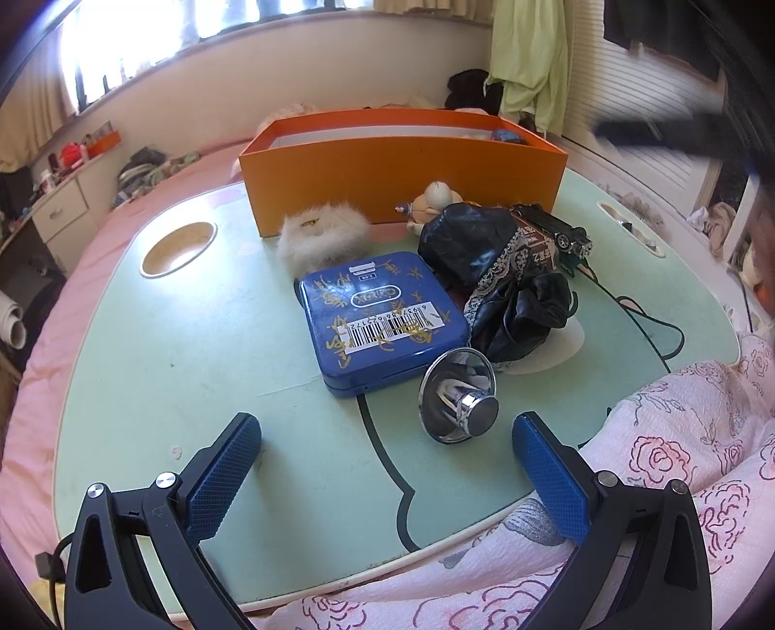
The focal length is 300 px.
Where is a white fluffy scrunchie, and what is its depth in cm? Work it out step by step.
Location: (329, 235)
Opposite edges: (278, 252), (368, 222)
Apparent span = sqrt((368 - 278)**2 + (252 - 222)**2) = 95 px
Real span ~ 5.3 cm
Distance from the camera = focal length * real span / apparent span = 300 * 5.3 / 95 = 16.7 cm
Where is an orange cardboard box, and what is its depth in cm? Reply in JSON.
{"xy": [372, 160], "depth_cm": 15.5}
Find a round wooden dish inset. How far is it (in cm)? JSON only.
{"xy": [181, 245], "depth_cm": 21.2}
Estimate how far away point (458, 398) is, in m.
0.10
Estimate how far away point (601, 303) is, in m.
0.16
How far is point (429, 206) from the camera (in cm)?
16.4
